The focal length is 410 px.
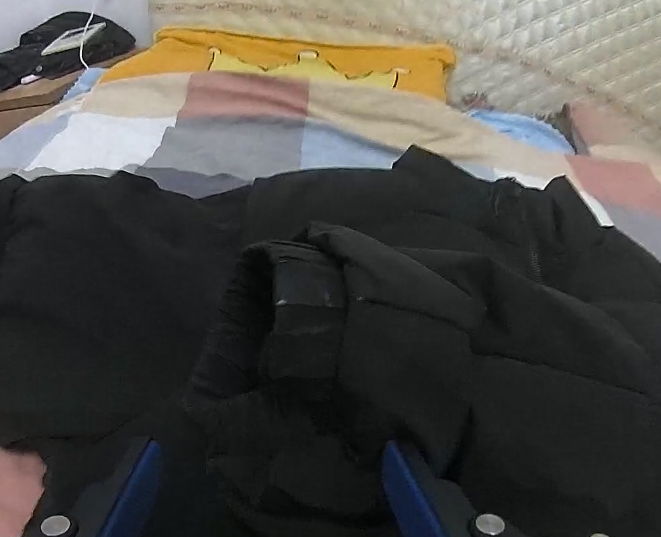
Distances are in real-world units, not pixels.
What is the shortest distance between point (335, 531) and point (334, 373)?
5.6cm

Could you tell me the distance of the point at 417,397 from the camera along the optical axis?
114mm

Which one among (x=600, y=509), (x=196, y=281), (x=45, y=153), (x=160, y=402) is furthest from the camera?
(x=45, y=153)

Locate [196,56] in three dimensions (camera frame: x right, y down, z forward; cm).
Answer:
(-21.8, -38.5, 63.8)

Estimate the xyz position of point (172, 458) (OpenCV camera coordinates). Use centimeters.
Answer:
(-6.7, 8.1, 15.5)

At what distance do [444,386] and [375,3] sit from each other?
883 mm

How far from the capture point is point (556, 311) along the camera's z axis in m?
0.14

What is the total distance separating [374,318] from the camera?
120 millimetres

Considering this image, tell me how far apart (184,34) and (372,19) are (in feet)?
1.28

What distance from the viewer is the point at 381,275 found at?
0.13m

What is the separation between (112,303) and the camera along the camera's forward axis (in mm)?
199

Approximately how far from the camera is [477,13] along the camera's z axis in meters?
0.73

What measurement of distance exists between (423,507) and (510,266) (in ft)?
0.82

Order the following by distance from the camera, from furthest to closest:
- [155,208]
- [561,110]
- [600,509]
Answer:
[561,110] → [155,208] → [600,509]

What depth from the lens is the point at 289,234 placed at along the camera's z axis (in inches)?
10.93

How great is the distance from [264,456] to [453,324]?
0.08 m

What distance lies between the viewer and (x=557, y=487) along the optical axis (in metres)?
0.10

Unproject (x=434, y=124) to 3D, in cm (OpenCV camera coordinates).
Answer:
(15.4, -21.2, 56.5)

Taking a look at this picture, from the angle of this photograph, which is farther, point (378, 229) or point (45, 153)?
point (45, 153)

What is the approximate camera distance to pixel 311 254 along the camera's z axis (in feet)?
0.45

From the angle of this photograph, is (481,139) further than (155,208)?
Yes

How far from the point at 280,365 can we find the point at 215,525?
0.08 metres

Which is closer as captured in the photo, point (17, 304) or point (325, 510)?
point (325, 510)
